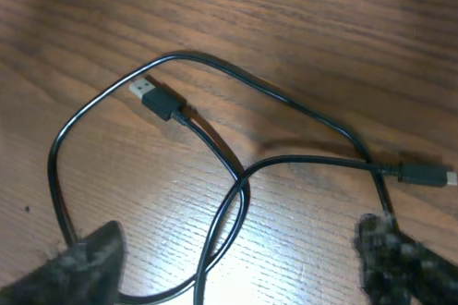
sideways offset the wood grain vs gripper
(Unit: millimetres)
right by 89 mm
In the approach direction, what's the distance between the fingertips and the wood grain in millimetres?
~96 mm
